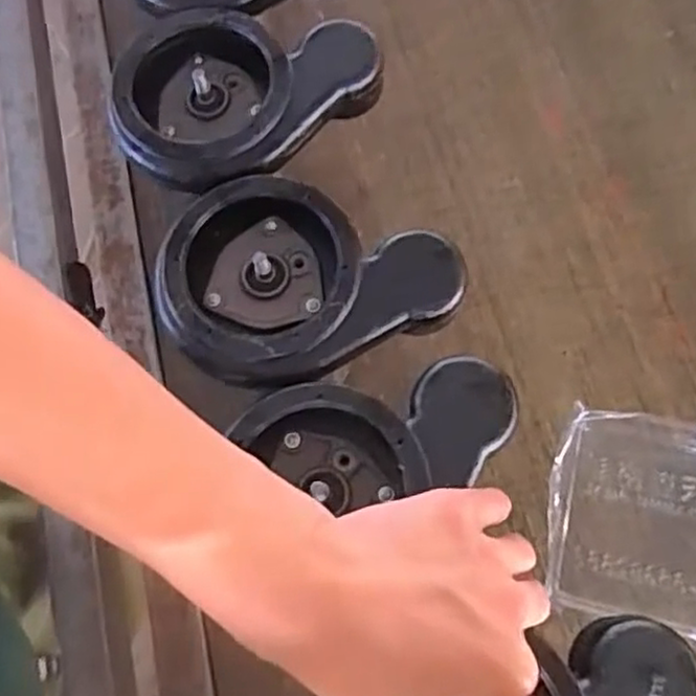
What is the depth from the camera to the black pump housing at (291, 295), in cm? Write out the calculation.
Opposite edges: (153, 281), (466, 281)
True size across the view ≈ 17.7 cm
Size in the image = 466 − 153 = 313 px
Focal length ≈ 740 px
Depth = focal length × true size ÷ size in the image = 740 × 17.7 ÷ 313 = 41.8 cm
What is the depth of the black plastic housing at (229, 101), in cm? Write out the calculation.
Opposite edges: (113, 125), (380, 53)
True size across the view ≈ 17.7 cm
Size in the image = √((380 − 113)² + (125 − 53)²) = 277 px
Depth = focal length × true size ÷ size in the image = 740 × 17.7 ÷ 277 = 47.3 cm
